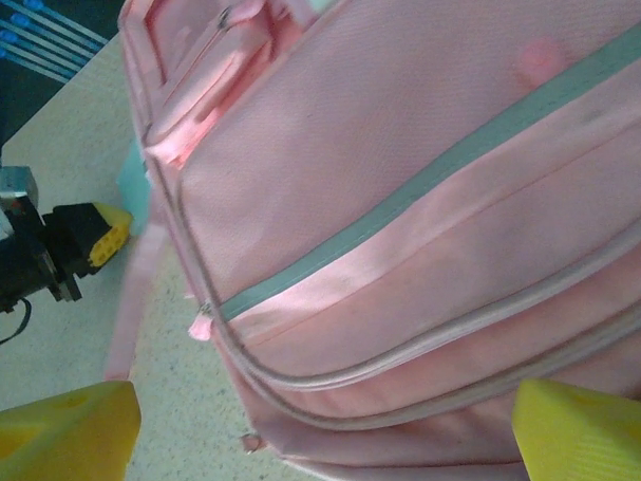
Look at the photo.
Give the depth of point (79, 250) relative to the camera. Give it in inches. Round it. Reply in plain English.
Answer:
The distance between the lens and point (79, 250) is 15 in.
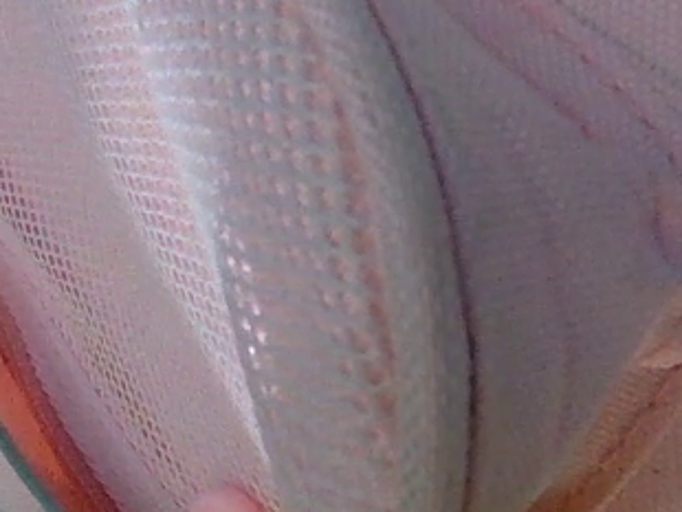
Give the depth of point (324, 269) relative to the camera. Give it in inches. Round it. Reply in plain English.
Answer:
The distance between the lens and point (324, 269) is 3 in.
